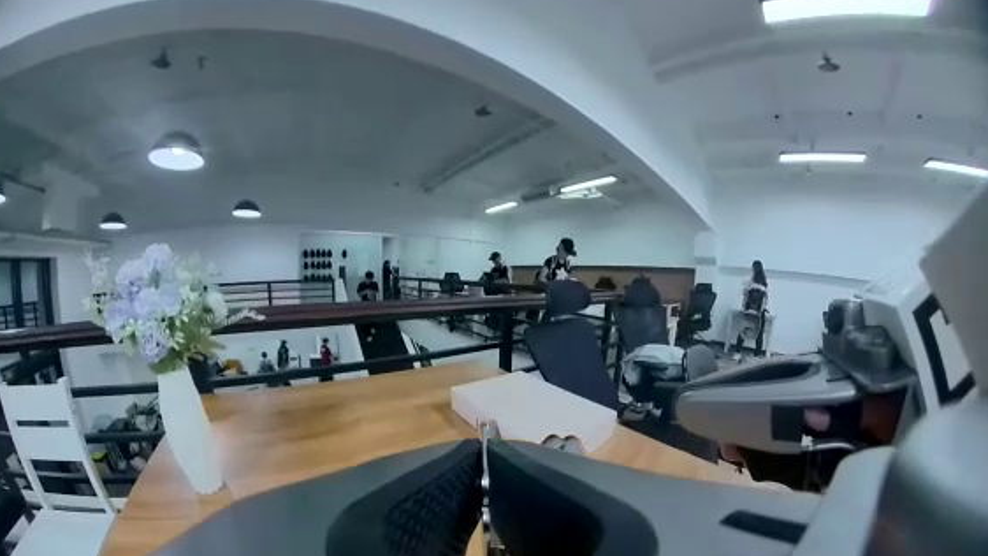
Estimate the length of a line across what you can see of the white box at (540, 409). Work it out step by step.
Physical span ≈ 38.4 cm
Opposite edges: (451, 396), (617, 421)
Span in the image = √((617 - 451)² + (421 - 396)²) = 168 px
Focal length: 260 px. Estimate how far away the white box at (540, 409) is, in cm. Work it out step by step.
Depth = focal length · physical span / span in the image = 260 · 38.4 / 168 = 59.4 cm
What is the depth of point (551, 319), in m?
1.157
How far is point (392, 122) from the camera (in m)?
3.548
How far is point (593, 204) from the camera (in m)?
5.481
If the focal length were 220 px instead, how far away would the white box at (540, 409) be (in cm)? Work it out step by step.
Depth = focal length · physical span / span in the image = 220 · 38.4 / 168 = 50.3 cm
